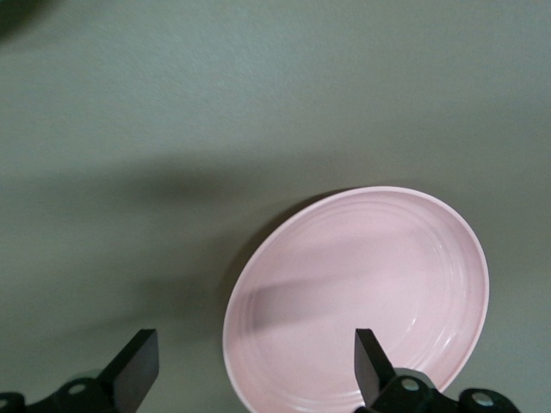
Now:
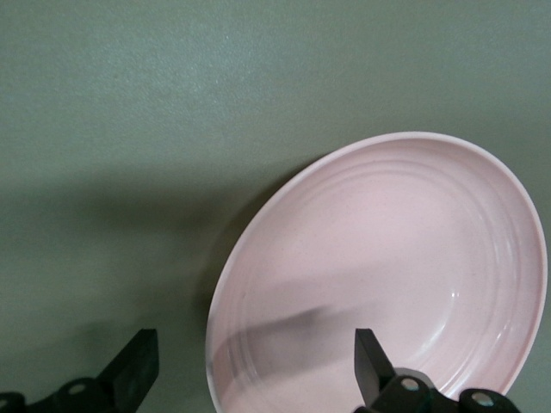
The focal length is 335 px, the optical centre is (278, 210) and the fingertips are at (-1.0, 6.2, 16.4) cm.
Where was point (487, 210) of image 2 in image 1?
[446, 242]
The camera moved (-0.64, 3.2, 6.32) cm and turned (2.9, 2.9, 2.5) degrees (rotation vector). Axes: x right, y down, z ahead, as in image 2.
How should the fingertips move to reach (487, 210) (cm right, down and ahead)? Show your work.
In image 1: (446, 242)
Lens distortion: small
With the camera's turn undone = (446, 242) rotated by (-2.9, -2.9, -2.5) degrees = (428, 251)
Parallax in x = 428 − 487 = -59 px
Pixels from centre = 428 − 278 = 150 px
Depth = (focal length × move right − pixels from centre × move ahead) ÷ parallax = (335 × (-0.64) − 150 × 6.32) ÷ (-59) = (-214.4 − 948) ÷ (-59) = -1162.4 ÷ (-59) = 19.7 cm
Right of the camera ≈ 12.5 cm
Down from the camera ≈ 0.0 cm
From the fingertips = (right, down, depth) − fingertips = (12.5, 0.0, 19.7) − (-1.0, 6.2, 16.4) = (13.5, -6.2, 3.3) cm
Between the fingers? no
